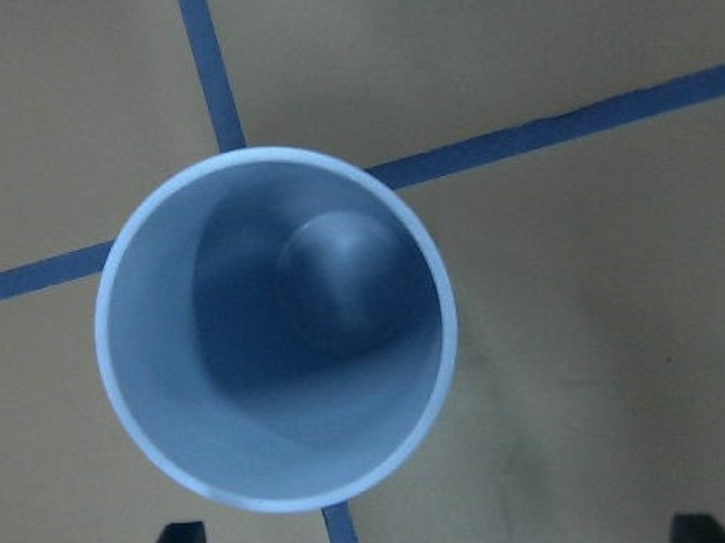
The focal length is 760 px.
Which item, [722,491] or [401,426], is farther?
[722,491]

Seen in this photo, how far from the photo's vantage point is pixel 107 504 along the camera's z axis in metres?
0.289

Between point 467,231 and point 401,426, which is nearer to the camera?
point 401,426

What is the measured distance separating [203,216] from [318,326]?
7.9cm

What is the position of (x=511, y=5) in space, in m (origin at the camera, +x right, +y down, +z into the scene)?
(0.050, -0.090, 0.255)

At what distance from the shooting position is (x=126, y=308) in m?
0.179

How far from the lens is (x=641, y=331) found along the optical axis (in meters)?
0.260

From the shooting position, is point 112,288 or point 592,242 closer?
point 112,288

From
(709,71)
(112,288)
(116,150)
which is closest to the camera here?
(112,288)

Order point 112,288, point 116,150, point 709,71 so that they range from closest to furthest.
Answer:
point 112,288
point 709,71
point 116,150

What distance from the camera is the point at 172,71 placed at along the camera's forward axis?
0.890ft

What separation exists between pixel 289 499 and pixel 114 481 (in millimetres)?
143

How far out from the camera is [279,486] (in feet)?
0.579

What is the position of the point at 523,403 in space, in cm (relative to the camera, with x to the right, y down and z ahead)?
(5.6, 4.6, 26.7)

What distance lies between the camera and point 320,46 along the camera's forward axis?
264 millimetres

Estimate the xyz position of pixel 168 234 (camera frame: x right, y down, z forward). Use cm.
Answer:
(-4.7, -0.9, 18.8)

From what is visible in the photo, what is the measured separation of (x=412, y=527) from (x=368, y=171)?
0.421 ft

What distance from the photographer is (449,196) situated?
26.4cm

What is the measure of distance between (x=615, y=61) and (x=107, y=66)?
0.177 m

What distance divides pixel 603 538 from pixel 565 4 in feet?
0.605

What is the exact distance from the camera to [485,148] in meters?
0.261

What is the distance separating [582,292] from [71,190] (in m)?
0.186

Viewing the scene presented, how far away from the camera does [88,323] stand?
0.284 m
